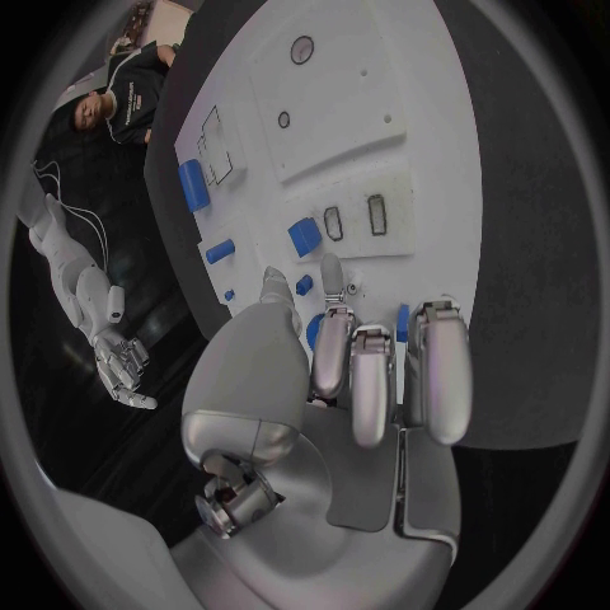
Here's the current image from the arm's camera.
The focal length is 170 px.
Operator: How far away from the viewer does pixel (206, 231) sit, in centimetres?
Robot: Approximately 24.7 centimetres
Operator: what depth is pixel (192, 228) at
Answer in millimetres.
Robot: Approximately 275 millimetres
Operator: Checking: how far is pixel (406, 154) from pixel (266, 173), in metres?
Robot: Approximately 0.128 metres
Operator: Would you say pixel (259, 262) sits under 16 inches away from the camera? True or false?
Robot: True
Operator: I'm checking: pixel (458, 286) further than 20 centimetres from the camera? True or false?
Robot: False
